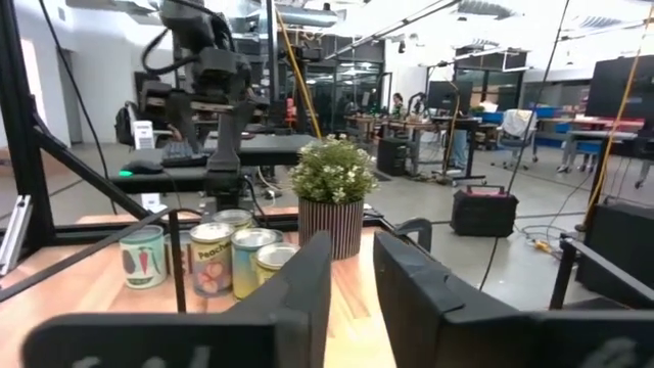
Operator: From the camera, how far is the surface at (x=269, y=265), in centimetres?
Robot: 41.9 cm.
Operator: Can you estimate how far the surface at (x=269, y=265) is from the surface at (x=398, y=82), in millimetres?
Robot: 5316 mm.
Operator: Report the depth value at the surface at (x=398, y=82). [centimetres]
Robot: 527.8 cm.
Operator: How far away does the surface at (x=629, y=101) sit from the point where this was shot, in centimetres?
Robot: 210.5 cm.
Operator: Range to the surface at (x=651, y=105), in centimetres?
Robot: 199.6 cm.
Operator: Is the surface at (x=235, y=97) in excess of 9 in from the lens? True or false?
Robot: True.
